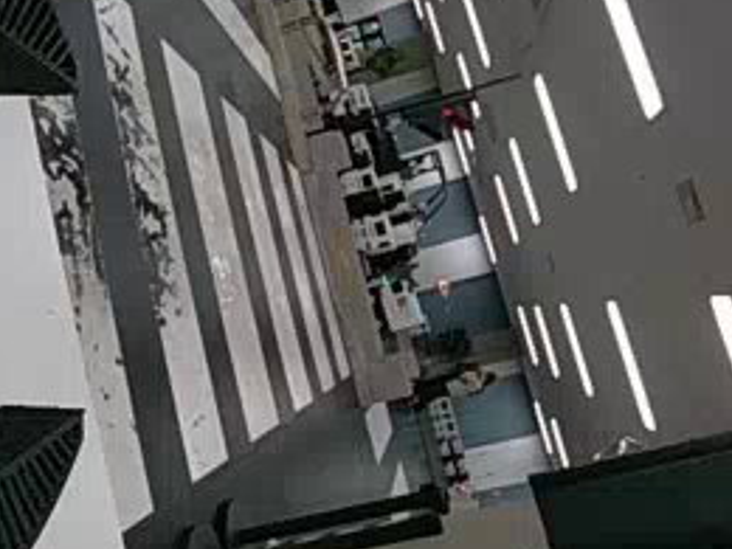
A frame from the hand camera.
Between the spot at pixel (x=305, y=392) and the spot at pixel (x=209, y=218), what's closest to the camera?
spot at pixel (x=209, y=218)
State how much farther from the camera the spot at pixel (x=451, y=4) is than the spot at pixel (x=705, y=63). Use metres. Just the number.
6.93
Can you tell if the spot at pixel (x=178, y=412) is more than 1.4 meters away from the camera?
yes
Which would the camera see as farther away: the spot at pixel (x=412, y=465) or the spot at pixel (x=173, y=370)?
spot at pixel (x=412, y=465)
